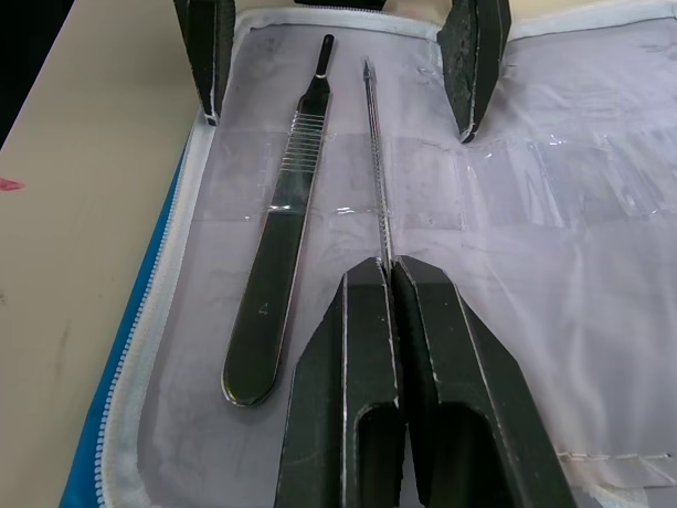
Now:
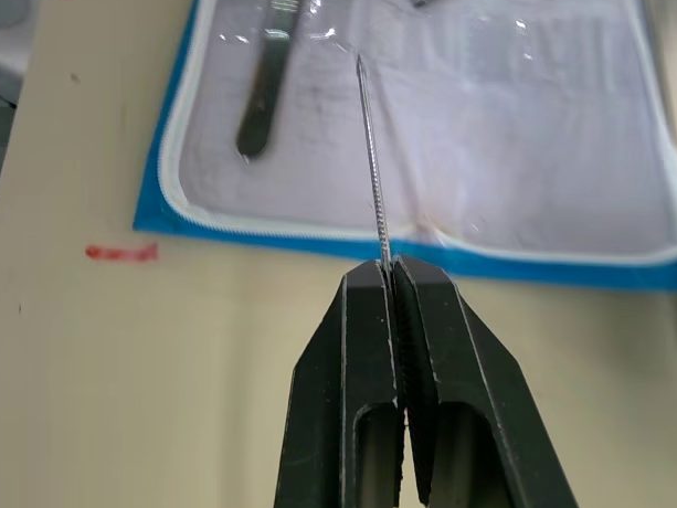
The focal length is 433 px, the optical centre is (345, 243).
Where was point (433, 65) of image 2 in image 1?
[508, 214]
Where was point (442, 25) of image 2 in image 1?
[505, 162]
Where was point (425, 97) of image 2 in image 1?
[509, 261]
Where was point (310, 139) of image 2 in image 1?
hidden
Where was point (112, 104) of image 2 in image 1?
[53, 332]
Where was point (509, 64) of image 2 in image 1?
[611, 197]
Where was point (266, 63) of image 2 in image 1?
[274, 245]
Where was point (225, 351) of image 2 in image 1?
out of view
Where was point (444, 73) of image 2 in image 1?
[526, 222]
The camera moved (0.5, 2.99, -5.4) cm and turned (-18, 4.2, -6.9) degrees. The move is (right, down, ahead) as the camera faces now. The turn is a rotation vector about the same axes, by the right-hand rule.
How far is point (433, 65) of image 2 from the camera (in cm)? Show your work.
Match in image 1: (508, 214)
Lens distortion: small
With the camera's turn undone = (508, 214) rotated by (18, -4.2, 6.9) degrees = (493, 92)
Parallax in x = 493 − 433 = 60 px
Pixels from centre = 493 − 345 = 148 px
Depth = (focal length × move right − pixels from centre × move ahead) ÷ parallax = (433 × 0.5 − 148 × (-5.4)) ÷ 60 = (216.5 − (-799.2)) ÷ 60 = 1015.7 ÷ 60 = 16.9 cm
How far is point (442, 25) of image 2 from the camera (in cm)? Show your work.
Match in image 1: (505, 162)
Lens distortion: small
With the camera's turn undone = (505, 162) rotated by (18, -4.2, 6.9) degrees = (503, 33)
Parallax in x = 503 − 442 = 61 px
Pixels from centre = 503 − 345 = 158 px
Depth = (focal length × move right − pixels from centre × move ahead) ÷ parallax = (433 × 0.5 − 158 × (-5.4)) ÷ 61 = (216.5 − (-853.2)) ÷ 61 = 1069.7 ÷ 61 = 17.5 cm
